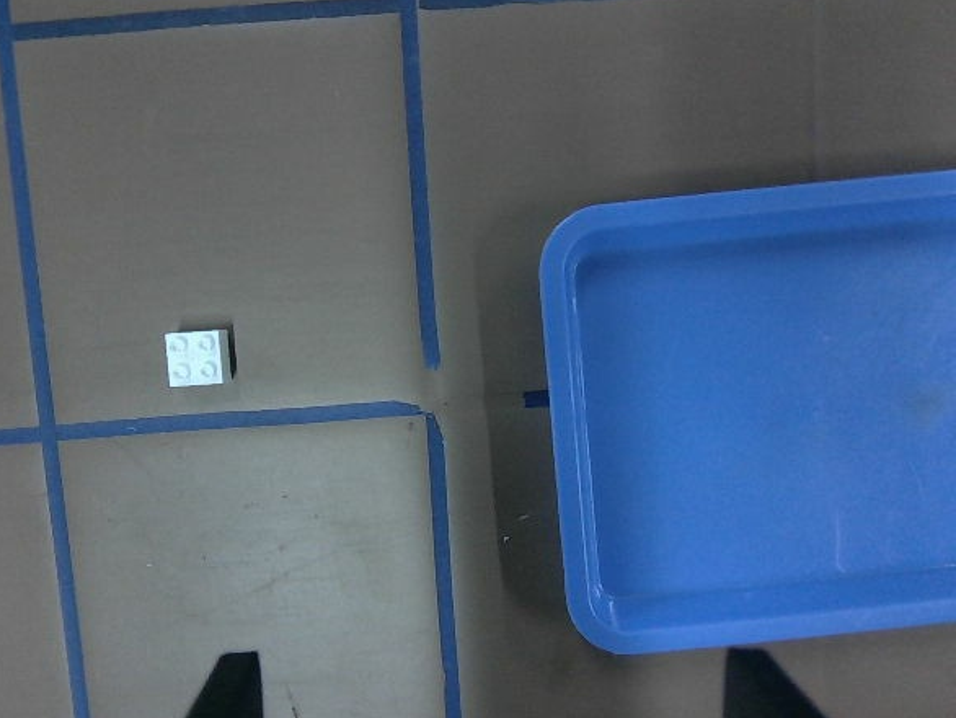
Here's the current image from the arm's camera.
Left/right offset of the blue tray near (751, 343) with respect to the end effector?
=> Around 17.9 centimetres right.
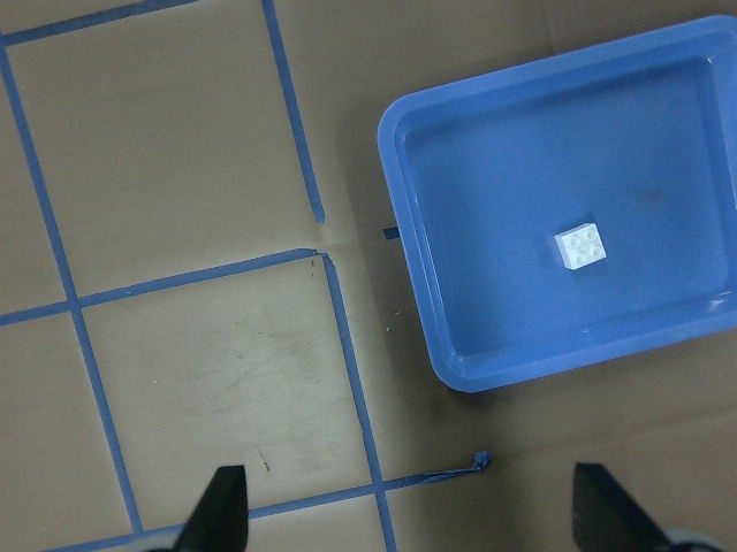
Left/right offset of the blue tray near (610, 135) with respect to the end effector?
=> Around 20.4 centimetres right.
